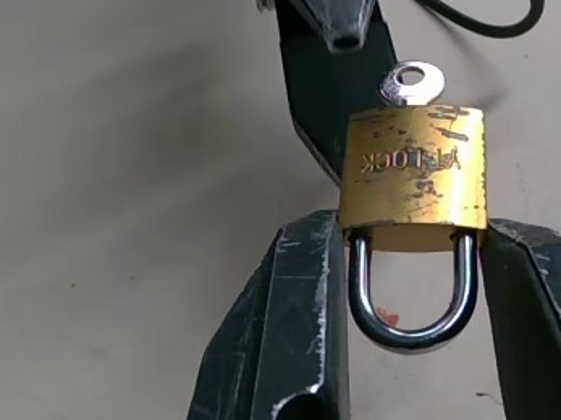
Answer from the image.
Question: Relative to the camera, is the spot at (506, 289) nearer than the spot at (12, 249)?
Answer: yes

Question: The spot at (104, 288) vs the small boxy brass padlock near (411, 175), which is nearer the lens? Tell me briefly.
Answer: The small boxy brass padlock near (411, 175) sits closer.

Question: How far from the camera would you say the spot at (408, 167) is? Tell me briefly.
Answer: It's 10.1 centimeters away.

Question: How far is the spot at (81, 16) from me, looking through this camera? Tell me briefly.
Answer: The depth is 23.3 centimeters.

Question: What's the range from the camera to the spot at (62, 155)? Tell me briefly.
Answer: 20.0 centimeters, roughly.

Question: Could you estimate how far the spot at (429, 338) is from the camera? Tell me briefly.
Answer: The depth is 9.0 centimeters.

